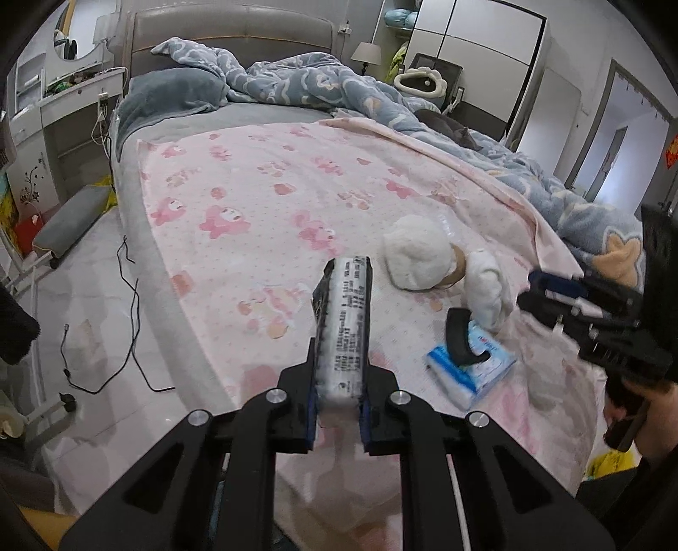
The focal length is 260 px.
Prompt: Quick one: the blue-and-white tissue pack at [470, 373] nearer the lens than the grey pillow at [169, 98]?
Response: Yes.

